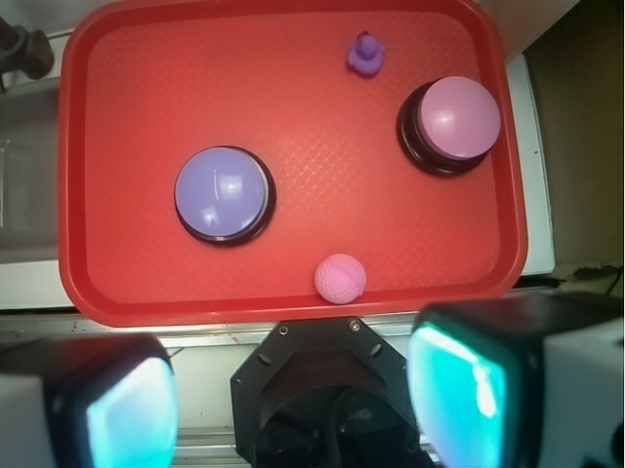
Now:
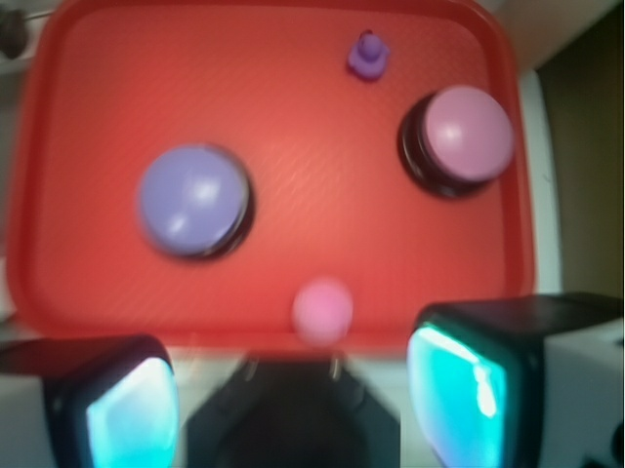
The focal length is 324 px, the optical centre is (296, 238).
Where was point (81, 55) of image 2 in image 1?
[107, 71]
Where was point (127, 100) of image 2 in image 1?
[154, 110]
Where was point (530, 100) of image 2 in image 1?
[518, 81]
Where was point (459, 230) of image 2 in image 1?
[457, 205]
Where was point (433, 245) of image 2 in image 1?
[434, 219]
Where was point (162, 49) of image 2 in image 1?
[180, 61]
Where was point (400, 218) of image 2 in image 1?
[404, 198]
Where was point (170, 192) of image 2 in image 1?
[203, 189]
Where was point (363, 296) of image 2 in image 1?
[375, 269]
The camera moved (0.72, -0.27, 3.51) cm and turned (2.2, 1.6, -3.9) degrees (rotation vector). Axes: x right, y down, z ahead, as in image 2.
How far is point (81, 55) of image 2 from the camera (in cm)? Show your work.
Match in image 1: (107, 71)
Lens distortion: too large to triangulate
Depth ≈ 25.2 cm
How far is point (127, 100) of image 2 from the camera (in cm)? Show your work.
Match in image 1: (154, 110)
Lens distortion: too large to triangulate
Depth ≈ 25.1 cm
